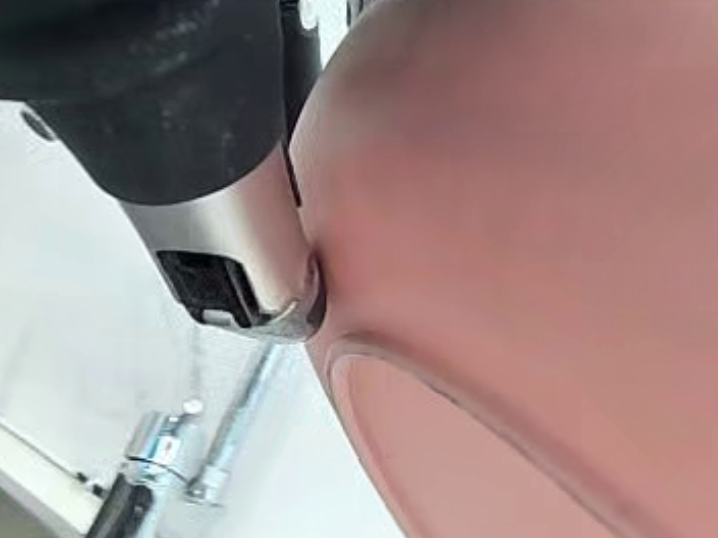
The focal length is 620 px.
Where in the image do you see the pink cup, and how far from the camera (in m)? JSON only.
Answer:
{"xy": [668, 272], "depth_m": 0.066}

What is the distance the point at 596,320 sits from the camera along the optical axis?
7.2 centimetres

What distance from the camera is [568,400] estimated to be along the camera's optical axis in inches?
3.06

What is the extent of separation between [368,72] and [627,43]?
1.35 inches

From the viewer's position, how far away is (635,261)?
0.07 meters

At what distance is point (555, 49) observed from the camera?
69mm

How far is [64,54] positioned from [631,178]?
56 mm

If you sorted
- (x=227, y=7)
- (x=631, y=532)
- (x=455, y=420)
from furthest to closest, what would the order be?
(x=455, y=420) → (x=631, y=532) → (x=227, y=7)

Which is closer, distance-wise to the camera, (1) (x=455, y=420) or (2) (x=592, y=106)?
(2) (x=592, y=106)

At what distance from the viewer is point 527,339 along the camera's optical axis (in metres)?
0.08

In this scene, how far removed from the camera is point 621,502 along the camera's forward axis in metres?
0.08

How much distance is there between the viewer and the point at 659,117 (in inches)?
2.50

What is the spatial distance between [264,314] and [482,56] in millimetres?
48

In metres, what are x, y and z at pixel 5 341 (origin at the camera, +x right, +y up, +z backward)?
(-0.385, -0.079, -0.636)

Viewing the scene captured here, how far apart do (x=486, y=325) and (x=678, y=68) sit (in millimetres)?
37

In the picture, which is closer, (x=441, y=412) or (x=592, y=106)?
(x=592, y=106)

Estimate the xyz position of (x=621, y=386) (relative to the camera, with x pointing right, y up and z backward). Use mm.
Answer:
(30, -13, -73)

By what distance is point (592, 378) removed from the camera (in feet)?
0.24
